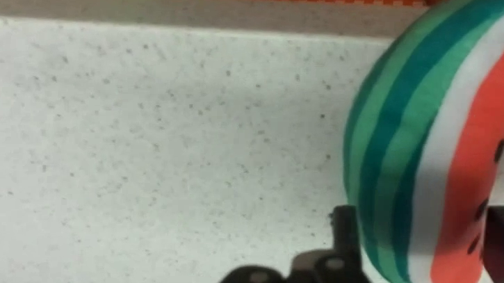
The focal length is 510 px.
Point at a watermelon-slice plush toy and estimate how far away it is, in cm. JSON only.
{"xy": [438, 97], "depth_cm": 14.2}
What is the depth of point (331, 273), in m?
0.122
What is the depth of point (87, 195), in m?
0.263
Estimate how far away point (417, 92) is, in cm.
14.4
